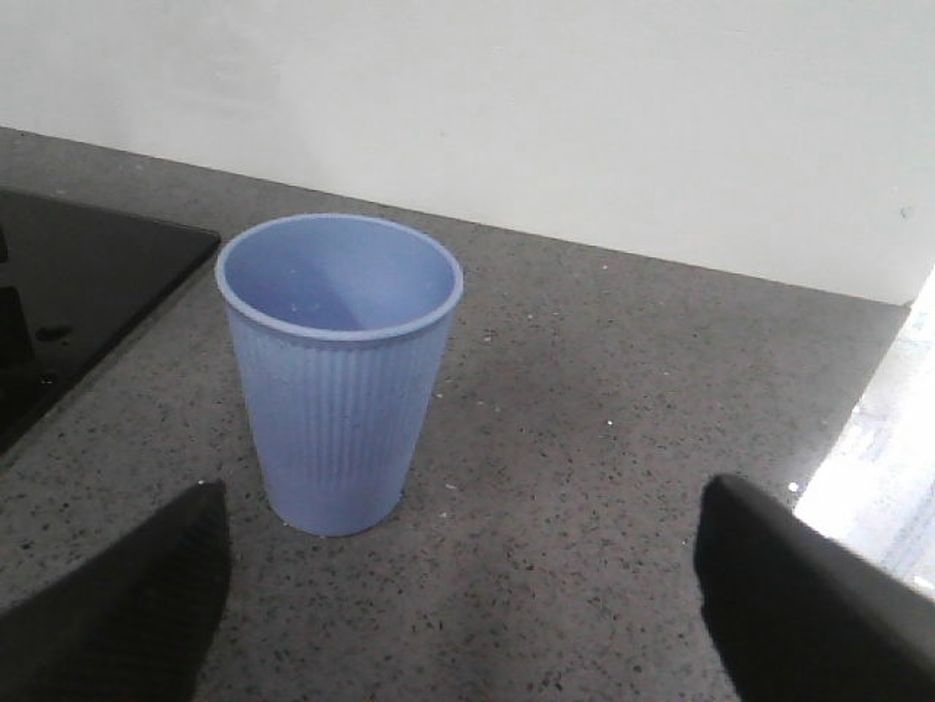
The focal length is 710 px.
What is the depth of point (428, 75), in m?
0.489
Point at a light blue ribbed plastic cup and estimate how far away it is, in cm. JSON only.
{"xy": [342, 300], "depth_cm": 27.7}
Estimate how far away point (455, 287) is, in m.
0.243
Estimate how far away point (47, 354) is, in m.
0.341
